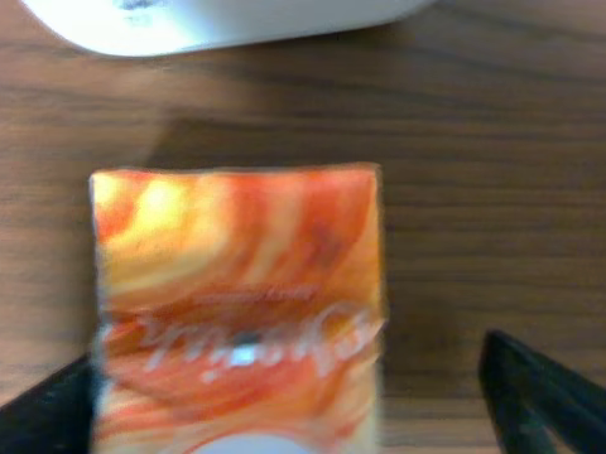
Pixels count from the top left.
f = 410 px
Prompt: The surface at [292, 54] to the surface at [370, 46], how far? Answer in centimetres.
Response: 2.1 centimetres.

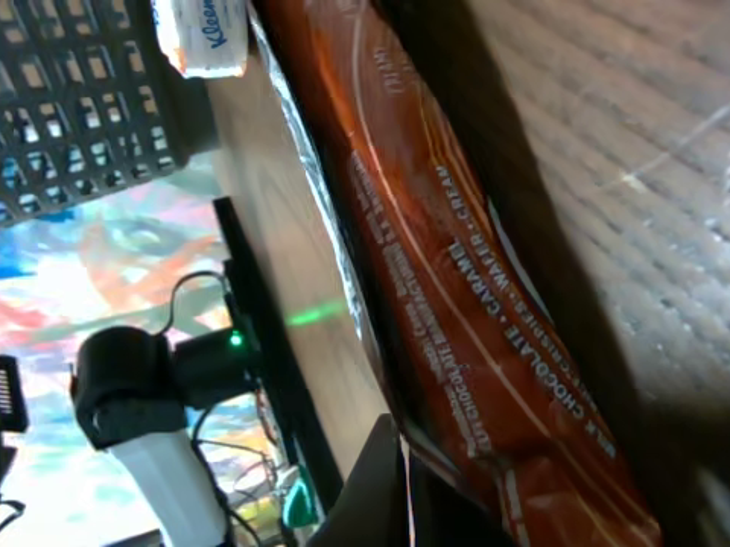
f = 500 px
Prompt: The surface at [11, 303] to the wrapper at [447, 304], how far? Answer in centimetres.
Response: 116.9 centimetres.

